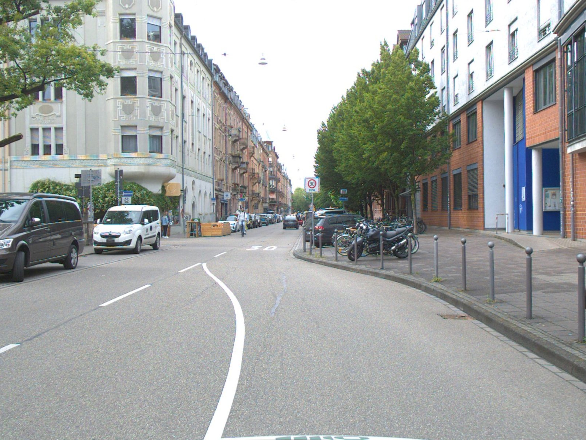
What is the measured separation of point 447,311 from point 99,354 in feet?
18.4

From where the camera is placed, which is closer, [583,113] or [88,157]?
[583,113]

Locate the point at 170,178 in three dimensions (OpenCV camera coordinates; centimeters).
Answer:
(-868, -283, 4188)

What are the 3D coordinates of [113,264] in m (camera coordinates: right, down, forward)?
(-5.73, 1.35, 18.86)

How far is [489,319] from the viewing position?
8714mm

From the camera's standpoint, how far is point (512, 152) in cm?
2918

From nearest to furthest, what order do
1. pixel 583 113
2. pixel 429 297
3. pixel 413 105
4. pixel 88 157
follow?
pixel 429 297 < pixel 583 113 < pixel 413 105 < pixel 88 157

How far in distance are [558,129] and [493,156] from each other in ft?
33.3

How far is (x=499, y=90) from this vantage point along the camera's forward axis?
3010 centimetres

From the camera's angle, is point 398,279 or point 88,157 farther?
point 88,157

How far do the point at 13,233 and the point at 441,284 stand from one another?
949 centimetres

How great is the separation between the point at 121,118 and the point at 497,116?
2393 cm

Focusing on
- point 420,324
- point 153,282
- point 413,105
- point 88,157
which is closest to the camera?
point 420,324

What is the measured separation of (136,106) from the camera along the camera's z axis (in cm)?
3963

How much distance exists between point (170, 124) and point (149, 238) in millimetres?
18491

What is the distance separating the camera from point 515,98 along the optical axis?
104ft

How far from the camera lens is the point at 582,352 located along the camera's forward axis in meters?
6.22

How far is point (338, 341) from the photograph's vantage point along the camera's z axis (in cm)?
733

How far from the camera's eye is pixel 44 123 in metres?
40.6

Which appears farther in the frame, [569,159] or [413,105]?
[413,105]

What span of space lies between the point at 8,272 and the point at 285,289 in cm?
613

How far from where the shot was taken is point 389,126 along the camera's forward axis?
114 ft

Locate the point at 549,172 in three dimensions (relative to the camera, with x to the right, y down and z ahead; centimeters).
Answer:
(1164, -206, 2688)
